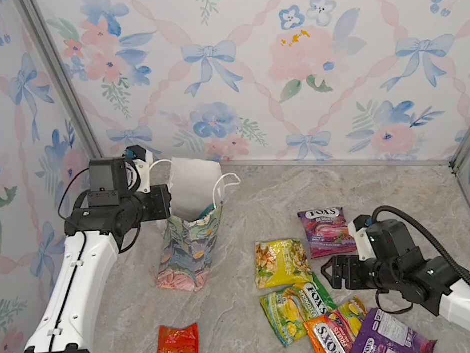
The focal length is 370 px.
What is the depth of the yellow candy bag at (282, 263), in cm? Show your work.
Real size ≈ 14.2 cm
Edge pixels: (254, 263), (309, 263)
Size in pixels = 309 - 254 = 55 px
Distance from the camera = focal length · real size / size in pixels = 370 · 14.2 / 55 = 95.5 cm
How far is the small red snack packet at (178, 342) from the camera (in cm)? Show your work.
Real size ≈ 9.7 cm
Edge pixels: (156, 342), (199, 342)
Size in pixels = 199 - 156 = 43 px
Distance from the camera = focal length · real size / size in pixels = 370 · 9.7 / 43 = 83.5 cm
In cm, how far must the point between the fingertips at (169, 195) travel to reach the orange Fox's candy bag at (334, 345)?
49.7
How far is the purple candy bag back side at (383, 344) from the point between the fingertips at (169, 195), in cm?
57.7
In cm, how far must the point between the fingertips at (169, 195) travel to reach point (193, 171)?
10.2
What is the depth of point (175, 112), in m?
1.128
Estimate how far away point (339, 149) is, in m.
1.240
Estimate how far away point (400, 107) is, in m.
1.117
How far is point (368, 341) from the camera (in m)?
0.833
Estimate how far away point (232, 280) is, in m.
0.968
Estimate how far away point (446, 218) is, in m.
1.097
